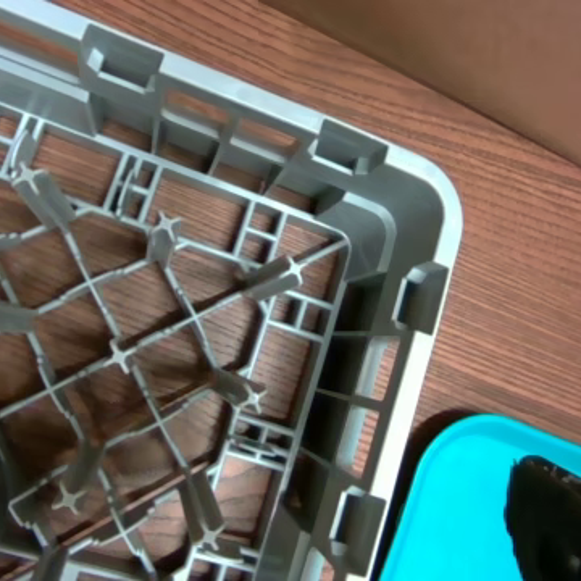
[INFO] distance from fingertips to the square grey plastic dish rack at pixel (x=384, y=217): 0.18 m.
